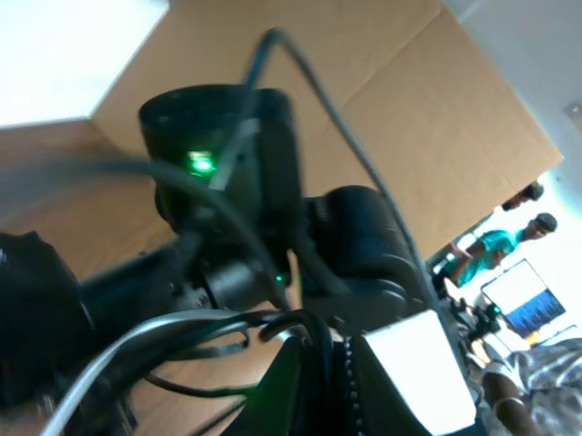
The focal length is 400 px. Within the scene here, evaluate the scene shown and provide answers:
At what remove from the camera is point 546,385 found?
1040 mm

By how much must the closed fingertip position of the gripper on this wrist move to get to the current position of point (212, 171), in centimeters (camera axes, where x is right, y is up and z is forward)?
(-4.0, 5.3, 7.4)

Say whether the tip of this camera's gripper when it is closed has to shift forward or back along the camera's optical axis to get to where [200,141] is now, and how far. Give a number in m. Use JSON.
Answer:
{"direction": "forward", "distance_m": 0.068}

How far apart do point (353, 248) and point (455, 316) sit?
2270mm

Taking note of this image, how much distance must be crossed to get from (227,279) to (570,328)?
3.079 metres

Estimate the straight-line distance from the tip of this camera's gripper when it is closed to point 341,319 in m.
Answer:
0.112

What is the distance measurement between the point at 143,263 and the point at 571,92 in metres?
3.874

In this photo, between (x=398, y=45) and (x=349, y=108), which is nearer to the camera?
(x=398, y=45)

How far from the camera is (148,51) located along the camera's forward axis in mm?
924

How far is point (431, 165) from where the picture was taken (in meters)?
0.847

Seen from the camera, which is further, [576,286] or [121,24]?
[576,286]

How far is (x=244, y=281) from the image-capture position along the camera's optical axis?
0.209 meters

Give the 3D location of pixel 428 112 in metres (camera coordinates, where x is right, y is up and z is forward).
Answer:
(0.291, 0.225, 0.810)

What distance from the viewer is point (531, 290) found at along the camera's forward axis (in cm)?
239.8

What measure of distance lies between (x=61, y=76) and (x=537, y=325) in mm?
2806

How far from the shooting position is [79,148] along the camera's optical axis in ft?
3.055

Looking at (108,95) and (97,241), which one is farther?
(108,95)

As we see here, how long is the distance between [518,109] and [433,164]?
0.199 metres

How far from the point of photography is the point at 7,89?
73.4 cm

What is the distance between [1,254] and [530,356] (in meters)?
1.311

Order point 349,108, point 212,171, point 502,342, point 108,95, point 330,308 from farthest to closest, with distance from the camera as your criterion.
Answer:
point 502,342 > point 108,95 > point 349,108 > point 330,308 > point 212,171

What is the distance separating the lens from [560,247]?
3.427 metres

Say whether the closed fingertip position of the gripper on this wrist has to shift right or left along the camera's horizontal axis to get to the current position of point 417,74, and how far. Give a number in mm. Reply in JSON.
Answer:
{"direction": "right", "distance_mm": 253}

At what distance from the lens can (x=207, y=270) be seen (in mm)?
202

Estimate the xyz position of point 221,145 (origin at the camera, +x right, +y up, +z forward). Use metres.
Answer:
(-0.028, 0.030, 0.165)

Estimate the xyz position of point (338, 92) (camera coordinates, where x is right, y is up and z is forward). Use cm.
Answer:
(10.4, 27.0, 84.3)

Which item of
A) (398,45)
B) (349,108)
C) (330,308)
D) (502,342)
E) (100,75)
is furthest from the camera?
(502,342)
